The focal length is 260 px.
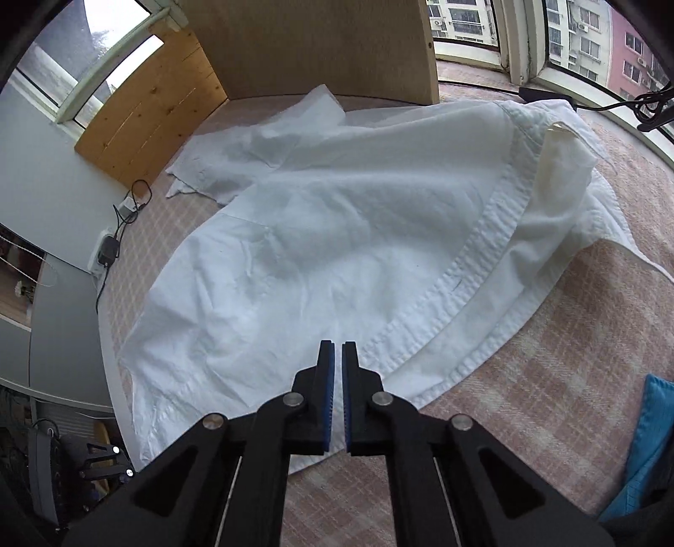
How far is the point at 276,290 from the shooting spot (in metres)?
0.20

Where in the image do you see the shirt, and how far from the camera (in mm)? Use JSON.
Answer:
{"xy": [337, 235], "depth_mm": 181}

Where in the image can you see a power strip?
(107,252)

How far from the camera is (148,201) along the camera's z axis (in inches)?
17.89

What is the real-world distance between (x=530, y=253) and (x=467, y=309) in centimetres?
5.6

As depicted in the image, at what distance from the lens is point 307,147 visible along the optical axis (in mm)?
202

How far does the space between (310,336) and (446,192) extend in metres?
0.13

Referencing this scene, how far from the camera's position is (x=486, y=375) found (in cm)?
12.9

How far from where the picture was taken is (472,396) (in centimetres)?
12.7

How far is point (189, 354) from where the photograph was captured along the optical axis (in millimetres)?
202

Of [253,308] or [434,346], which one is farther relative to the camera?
[253,308]

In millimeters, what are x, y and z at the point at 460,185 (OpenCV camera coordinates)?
(80, -62, 146)

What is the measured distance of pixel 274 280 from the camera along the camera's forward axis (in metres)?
0.20

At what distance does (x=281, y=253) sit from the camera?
0.634 ft

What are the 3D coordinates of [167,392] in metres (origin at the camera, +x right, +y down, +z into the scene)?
(-0.169, 0.110, 0.198)

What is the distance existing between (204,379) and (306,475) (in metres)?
0.12

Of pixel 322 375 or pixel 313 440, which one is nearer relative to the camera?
pixel 313 440

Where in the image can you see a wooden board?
(316, 46)

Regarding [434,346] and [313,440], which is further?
[434,346]

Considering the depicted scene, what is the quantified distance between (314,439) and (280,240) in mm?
153
